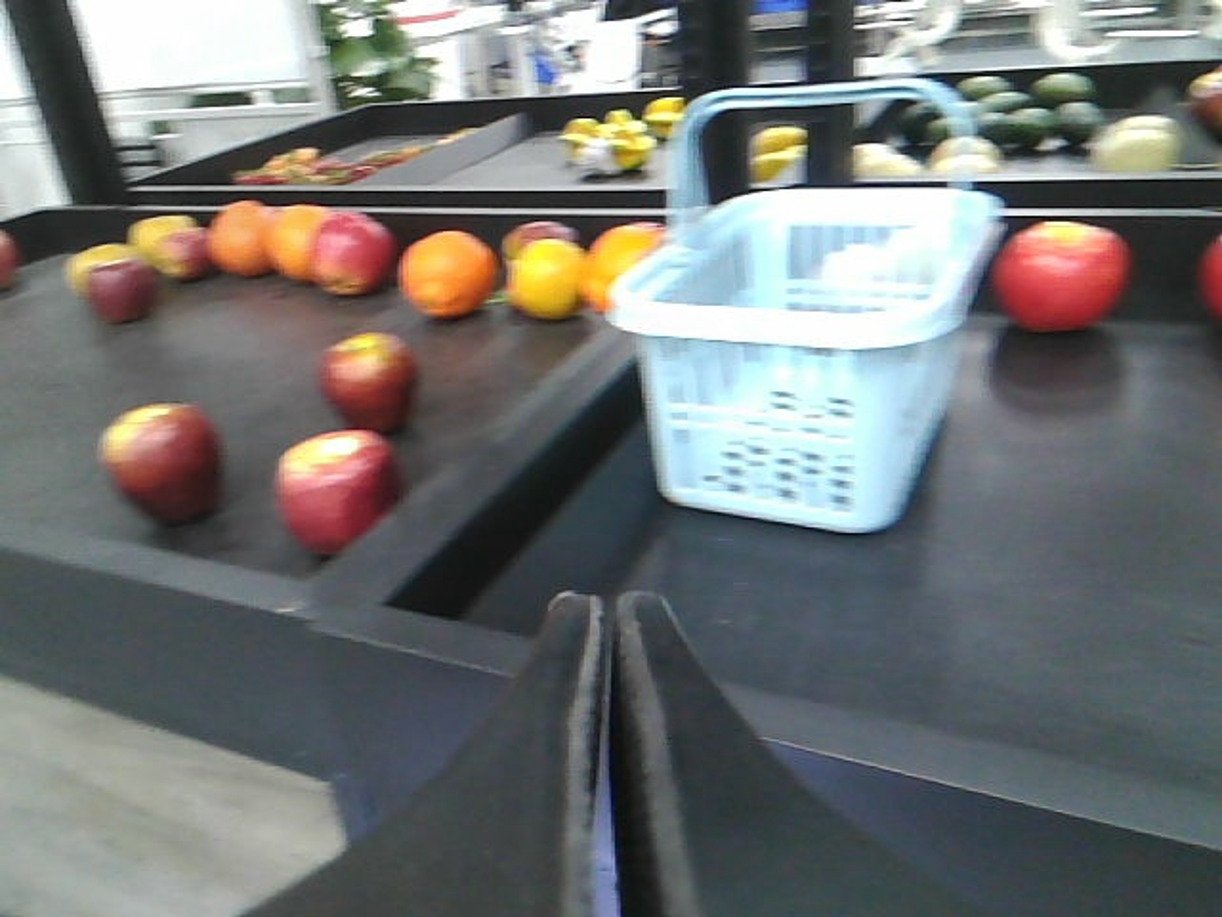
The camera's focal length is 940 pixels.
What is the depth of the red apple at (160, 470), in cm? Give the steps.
Physical size ≈ 8.3 cm
Endpoints: (160, 404), (160, 520)
Size in the image = 520 - 404 = 116 px
Distance = focal length · physical size / size in the image = 940 · 8.3 / 116 = 67.3 cm
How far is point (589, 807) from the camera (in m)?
0.07
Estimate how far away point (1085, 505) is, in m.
0.58
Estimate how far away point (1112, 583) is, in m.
0.52
